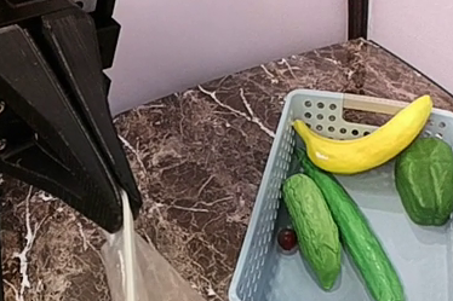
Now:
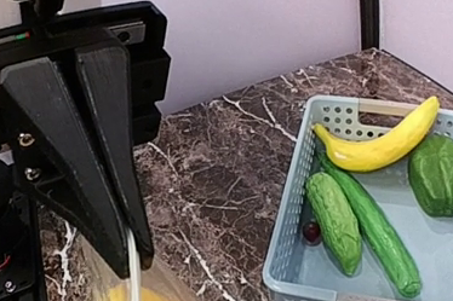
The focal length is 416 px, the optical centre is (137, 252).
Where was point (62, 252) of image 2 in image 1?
[21, 254]
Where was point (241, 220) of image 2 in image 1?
[211, 224]
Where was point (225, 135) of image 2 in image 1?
[199, 129]
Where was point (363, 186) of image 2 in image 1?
[346, 190]
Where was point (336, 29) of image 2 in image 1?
[320, 16]
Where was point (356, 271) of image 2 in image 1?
[335, 285]
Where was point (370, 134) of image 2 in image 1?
[354, 133]
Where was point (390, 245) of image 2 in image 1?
[373, 259]
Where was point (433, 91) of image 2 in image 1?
[423, 86]
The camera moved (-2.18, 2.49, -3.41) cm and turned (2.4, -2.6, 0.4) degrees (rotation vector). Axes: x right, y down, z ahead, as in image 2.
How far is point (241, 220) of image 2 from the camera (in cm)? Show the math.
In image 1: (211, 224)
Lens distortion: small
With the camera's turn undone = (211, 224) rotated by (-2.4, 2.6, -0.4) degrees = (230, 241)
Parallax in y = 241 - 220 = 21 px
Pixels from centre = 241 - 252 = -11 px
Depth = (focal length * move down - pixels from centre * move ahead) / parallax = (416 * 2.49 - (-11) * (-3.41)) / 21 = (1035.84 - 37.51) / 21 = 998.33 / 21 = 47.5 cm
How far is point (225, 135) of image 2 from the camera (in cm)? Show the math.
In image 1: (199, 129)
Lens distortion: too large to triangulate
Estimated depth: about 59.4 cm
